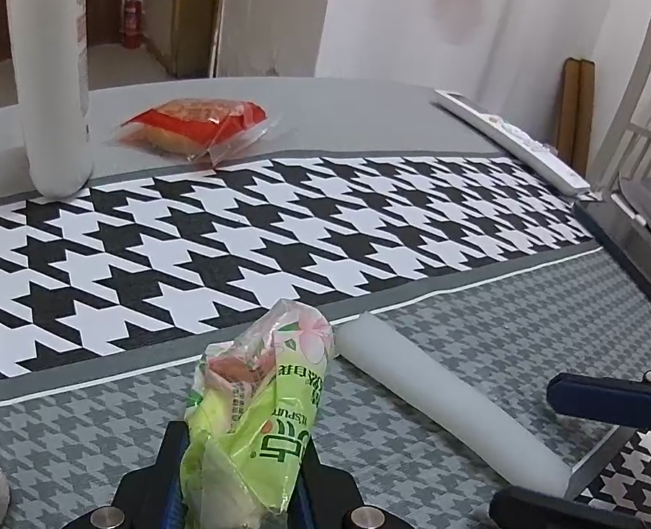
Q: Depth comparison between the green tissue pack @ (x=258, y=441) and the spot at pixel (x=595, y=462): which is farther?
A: The spot at pixel (x=595, y=462).
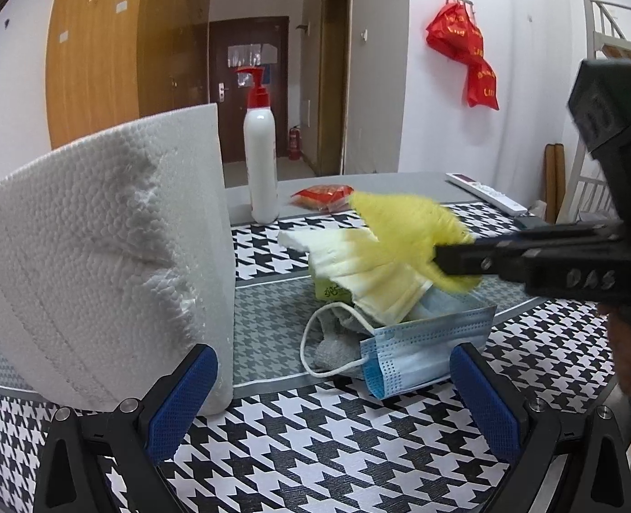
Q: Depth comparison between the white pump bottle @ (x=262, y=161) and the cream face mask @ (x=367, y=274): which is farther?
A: The white pump bottle.
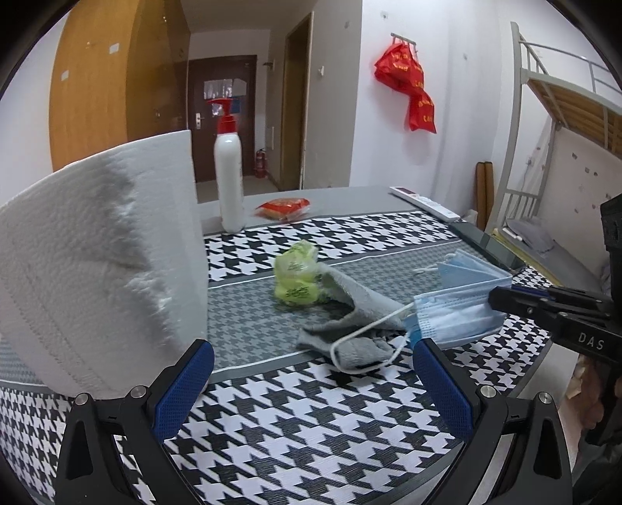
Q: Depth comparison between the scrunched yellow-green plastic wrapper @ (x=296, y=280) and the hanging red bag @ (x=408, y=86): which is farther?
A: The hanging red bag.
